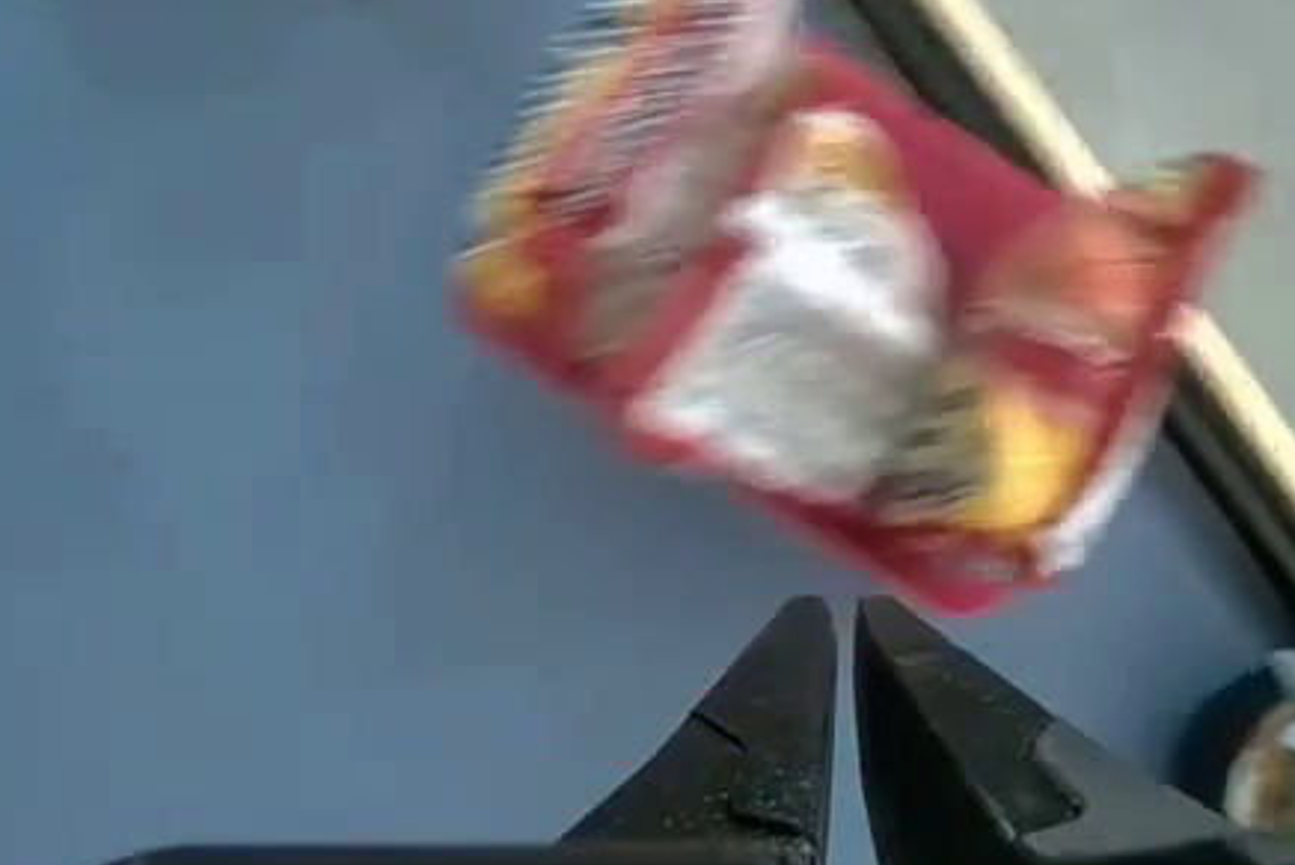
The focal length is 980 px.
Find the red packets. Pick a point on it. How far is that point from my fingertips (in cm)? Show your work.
Where the fingertips would meet: pixel (860, 650), depth ≈ 10.9 cm
Red packets: pixel (836, 340), depth ≈ 25.6 cm
Ahead = object depth - fingertip depth = 25.6 - 10.9 = 14.7 cm
Right of the fingertips ≈ 0.8 cm
Down from the fingertips ≈ -5.6 cm
Total distance = √(ahead² + right² + down²) = √(14.7² + 0.8² + (-5.6)²) = 15.8 cm
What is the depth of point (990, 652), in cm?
36.3
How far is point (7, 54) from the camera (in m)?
0.33
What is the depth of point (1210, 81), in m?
1.29
